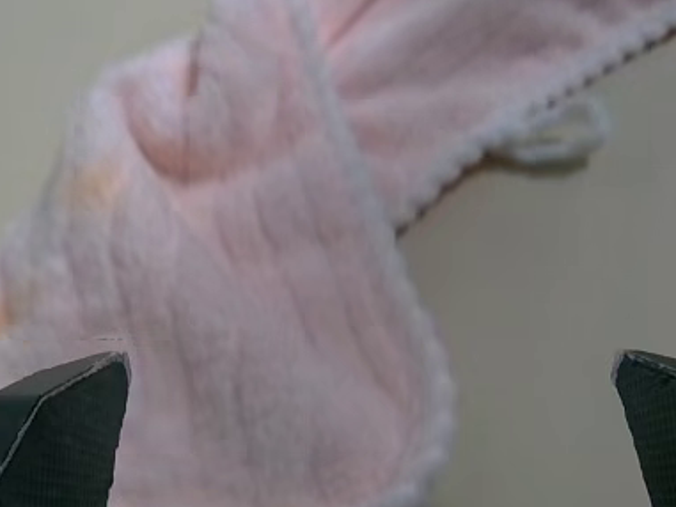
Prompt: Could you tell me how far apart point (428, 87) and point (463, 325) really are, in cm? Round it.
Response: Around 10 centimetres

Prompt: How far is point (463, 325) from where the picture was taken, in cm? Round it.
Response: Around 17 centimetres

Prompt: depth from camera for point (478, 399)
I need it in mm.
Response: Around 152 millimetres

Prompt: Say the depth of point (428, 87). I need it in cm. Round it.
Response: Around 24 centimetres

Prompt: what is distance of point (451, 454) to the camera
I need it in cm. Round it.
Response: Around 14 centimetres

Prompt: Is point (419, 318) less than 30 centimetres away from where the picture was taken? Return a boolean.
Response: True

